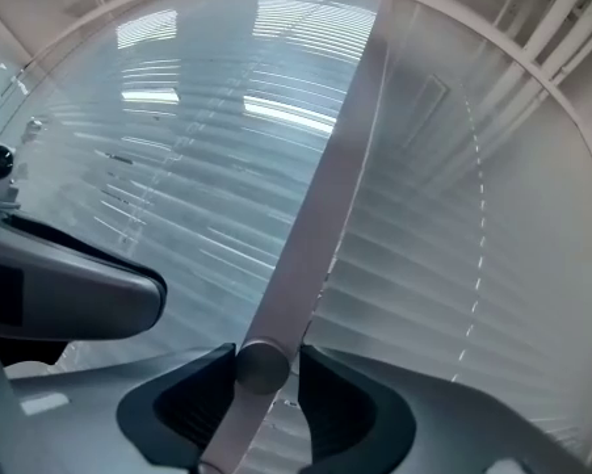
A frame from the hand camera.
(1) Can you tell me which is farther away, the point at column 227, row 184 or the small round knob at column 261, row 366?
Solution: I'd go with the point at column 227, row 184.
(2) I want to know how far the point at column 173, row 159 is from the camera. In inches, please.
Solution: The point at column 173, row 159 sits about 7.3 in away.
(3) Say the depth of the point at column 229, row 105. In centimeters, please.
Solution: Close to 21.0 cm.
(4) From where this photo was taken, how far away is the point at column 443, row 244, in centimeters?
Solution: Its depth is about 17.1 cm.
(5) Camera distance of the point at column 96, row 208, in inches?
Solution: 6.4 in.
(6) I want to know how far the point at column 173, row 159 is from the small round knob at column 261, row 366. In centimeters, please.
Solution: Roughly 21.4 cm.
